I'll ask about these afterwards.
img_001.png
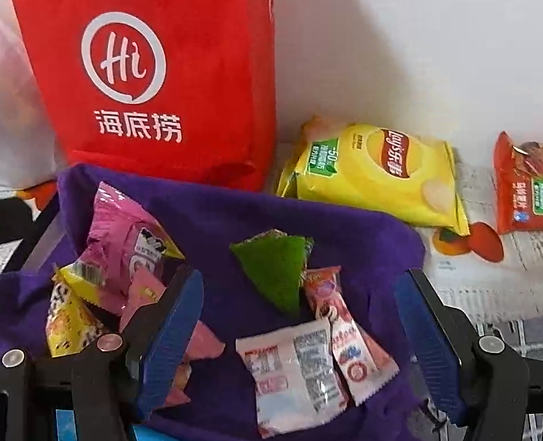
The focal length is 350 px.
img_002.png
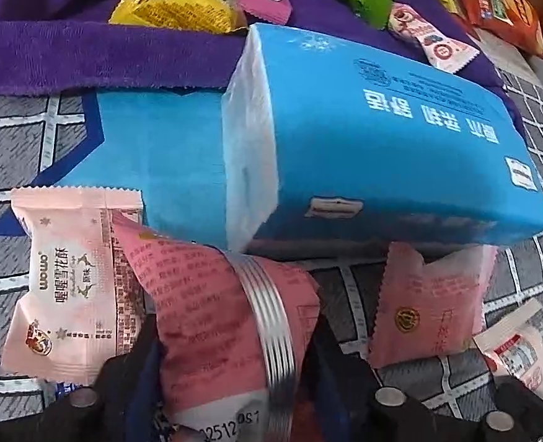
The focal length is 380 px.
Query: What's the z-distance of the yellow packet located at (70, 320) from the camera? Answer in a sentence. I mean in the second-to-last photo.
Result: Its depth is about 21.4cm.
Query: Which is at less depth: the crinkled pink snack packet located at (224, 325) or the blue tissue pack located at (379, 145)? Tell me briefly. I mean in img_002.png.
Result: Looks like the crinkled pink snack packet.
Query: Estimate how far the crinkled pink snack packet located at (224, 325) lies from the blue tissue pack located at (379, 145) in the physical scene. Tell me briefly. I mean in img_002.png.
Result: Best guess: 7.9cm.
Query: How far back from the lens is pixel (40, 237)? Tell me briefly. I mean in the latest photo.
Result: About 11.2cm.
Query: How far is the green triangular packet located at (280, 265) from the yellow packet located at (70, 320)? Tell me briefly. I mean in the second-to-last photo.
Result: Just about 15.7cm.
